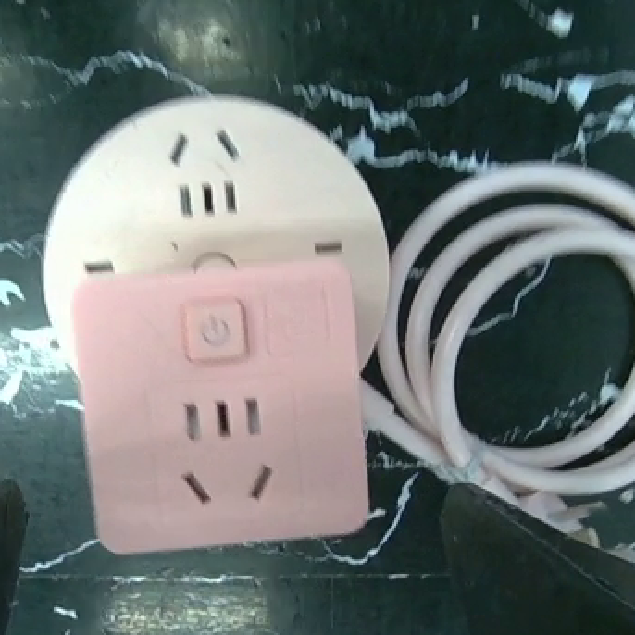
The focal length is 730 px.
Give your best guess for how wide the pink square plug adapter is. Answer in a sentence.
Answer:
The physical width of the pink square plug adapter comes out to 5.8 centimetres.
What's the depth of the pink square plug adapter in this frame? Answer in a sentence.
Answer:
The distance between the camera and the pink square plug adapter comes out to 15.2 centimetres.
